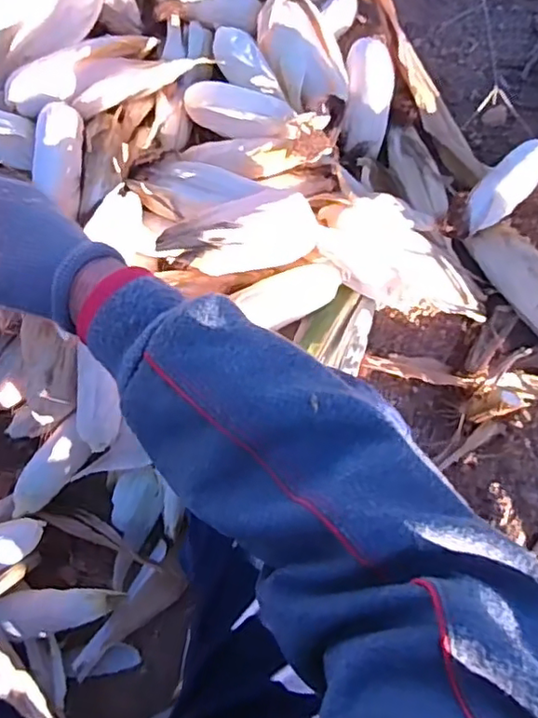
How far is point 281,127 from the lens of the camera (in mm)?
752

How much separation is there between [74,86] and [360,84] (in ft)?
1.27

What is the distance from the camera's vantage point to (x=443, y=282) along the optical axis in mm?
783

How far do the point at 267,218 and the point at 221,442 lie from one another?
46.0 cm

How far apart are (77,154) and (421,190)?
17.65 inches

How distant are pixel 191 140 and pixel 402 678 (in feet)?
2.52

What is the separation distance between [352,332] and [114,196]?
33.3cm

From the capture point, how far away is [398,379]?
0.78 meters

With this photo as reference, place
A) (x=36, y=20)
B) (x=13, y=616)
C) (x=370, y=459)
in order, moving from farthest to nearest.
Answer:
(x=36, y=20), (x=13, y=616), (x=370, y=459)

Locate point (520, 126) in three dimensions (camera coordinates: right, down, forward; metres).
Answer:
(0.346, -0.325, 0.869)

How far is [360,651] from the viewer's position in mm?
220

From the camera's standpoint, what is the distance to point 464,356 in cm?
79.0

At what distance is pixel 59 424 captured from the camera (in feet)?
2.42

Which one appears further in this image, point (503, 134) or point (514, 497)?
point (503, 134)

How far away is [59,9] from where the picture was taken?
818 millimetres

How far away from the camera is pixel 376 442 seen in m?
0.27

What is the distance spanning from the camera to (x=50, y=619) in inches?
27.63

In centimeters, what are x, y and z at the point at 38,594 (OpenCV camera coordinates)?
(-28.1, 28.5, 71.3)

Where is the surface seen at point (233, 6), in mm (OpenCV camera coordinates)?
(-52, -496, 837)

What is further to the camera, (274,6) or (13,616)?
(274,6)

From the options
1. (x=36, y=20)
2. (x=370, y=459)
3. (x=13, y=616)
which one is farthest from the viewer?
(x=36, y=20)

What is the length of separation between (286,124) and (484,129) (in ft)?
1.01
